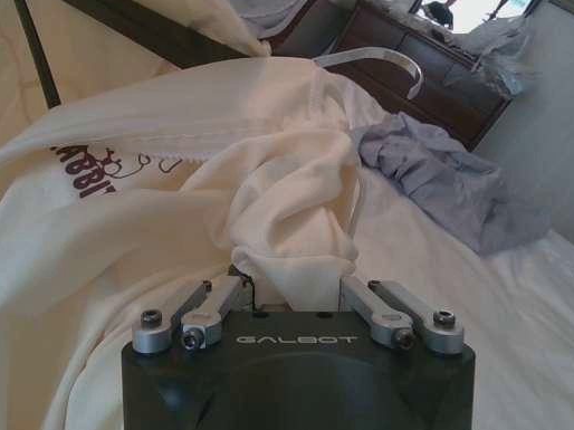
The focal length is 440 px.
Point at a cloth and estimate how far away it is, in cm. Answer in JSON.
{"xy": [458, 187], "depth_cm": 92.3}
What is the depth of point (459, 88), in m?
2.597
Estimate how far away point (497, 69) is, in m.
2.461
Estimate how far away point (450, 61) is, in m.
2.599
